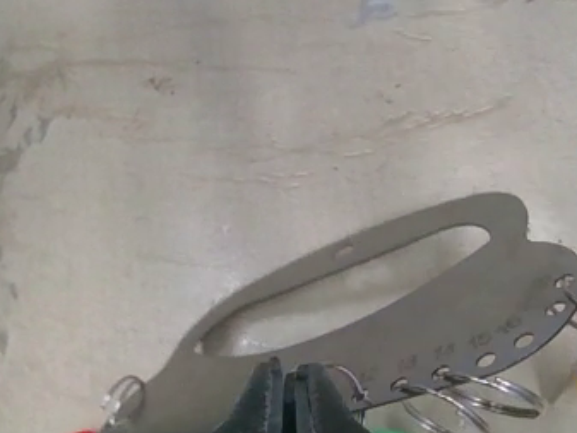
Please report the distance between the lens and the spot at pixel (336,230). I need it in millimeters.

about 252 mm

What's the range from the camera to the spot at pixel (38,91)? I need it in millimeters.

about 315 mm

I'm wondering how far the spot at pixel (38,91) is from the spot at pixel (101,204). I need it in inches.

about 2.5 in

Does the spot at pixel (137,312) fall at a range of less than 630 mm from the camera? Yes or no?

yes

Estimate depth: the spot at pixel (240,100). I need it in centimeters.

about 28.0 cm

